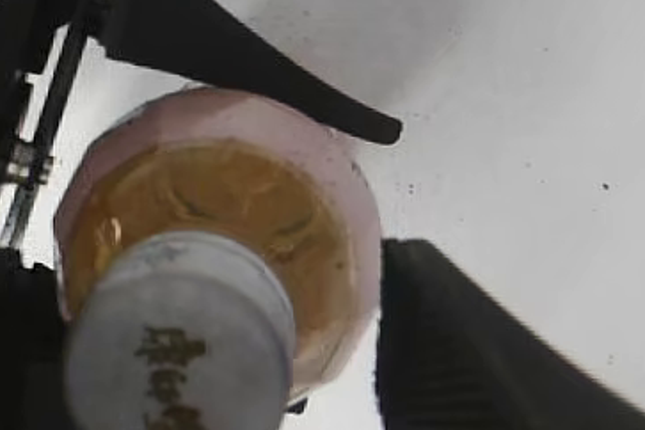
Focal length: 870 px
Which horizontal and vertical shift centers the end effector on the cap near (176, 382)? left 0.4 cm and down 0.3 cm
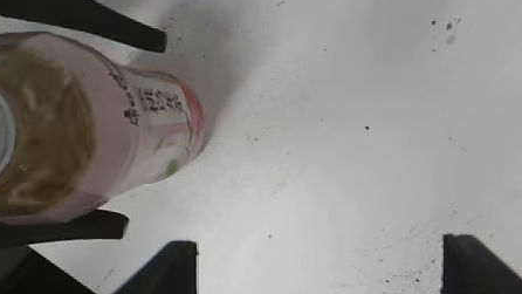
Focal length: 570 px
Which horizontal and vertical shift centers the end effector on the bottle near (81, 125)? left 7.2 cm and up 1.0 cm
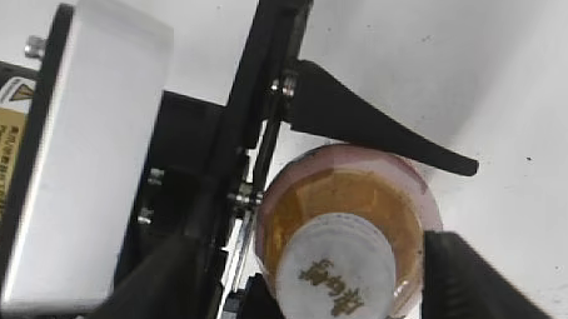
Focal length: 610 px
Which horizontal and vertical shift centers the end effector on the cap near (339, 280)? right 0.7 cm and down 1.8 cm
